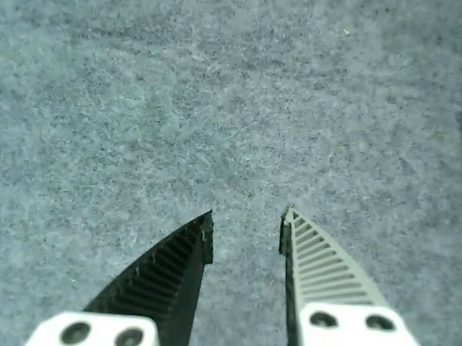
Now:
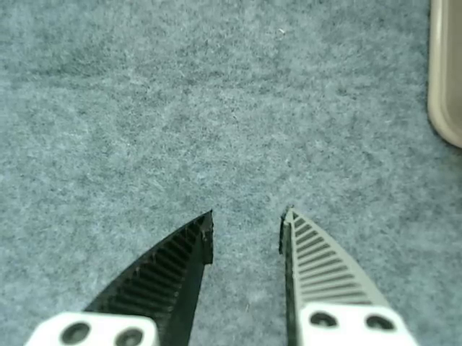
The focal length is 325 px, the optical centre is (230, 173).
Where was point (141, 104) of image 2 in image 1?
[200, 80]
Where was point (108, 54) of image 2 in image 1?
[174, 25]
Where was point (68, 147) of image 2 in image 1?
[123, 111]
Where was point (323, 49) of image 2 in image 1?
[380, 56]
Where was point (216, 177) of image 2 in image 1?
[260, 161]
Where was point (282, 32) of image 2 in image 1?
[346, 33]
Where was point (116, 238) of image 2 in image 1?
[159, 203]
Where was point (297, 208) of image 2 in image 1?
[330, 200]
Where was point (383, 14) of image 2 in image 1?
[442, 32]
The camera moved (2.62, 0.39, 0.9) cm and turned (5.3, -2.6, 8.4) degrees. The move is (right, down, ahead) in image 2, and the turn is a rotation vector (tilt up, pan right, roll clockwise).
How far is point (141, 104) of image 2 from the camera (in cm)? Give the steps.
Same point in image 1: (200, 80)
Lens distortion: small
Corrected for the turn = (200, 80) rotated by (-5.3, 2.6, -8.4) degrees = (205, 116)
Shift in x = 205 - 141 = 64 px
Pixels from centre = 205 - 230 = -25 px
Depth = (focal length * move right - pixels from centre * move ahead) / shift = (325 * 2.62 - (-25) * 0.9) / 64 = (851.5 - (-22.5)) / 64 = 874 / 64 = 13.7 cm
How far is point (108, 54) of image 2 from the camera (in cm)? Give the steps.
Same point in image 1: (174, 25)
Lens distortion: small
Corrected for the turn = (174, 25) rotated by (-5.3, 2.6, -8.4) degrees = (173, 69)
Shift in x = 173 - 108 = 65 px
Pixels from centre = 173 - 230 = -57 px
Depth = (focal length * move right - pixels from centre * move ahead) / shift = (325 * 2.62 - (-57) * 0.9) / 65 = (851.5 - (-51.3)) / 65 = 902.8 / 65 = 13.9 cm
